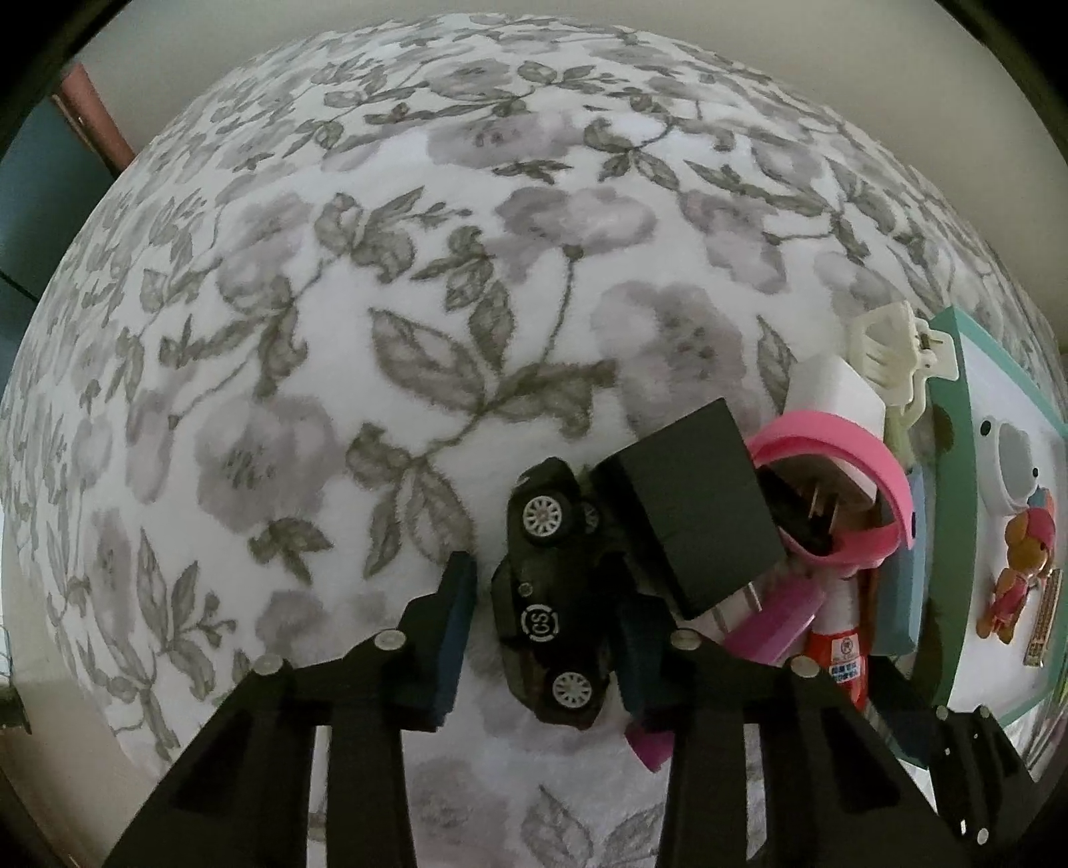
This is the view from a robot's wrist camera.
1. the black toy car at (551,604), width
Around 2.9 cm.
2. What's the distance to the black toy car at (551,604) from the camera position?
Around 9.7 cm.
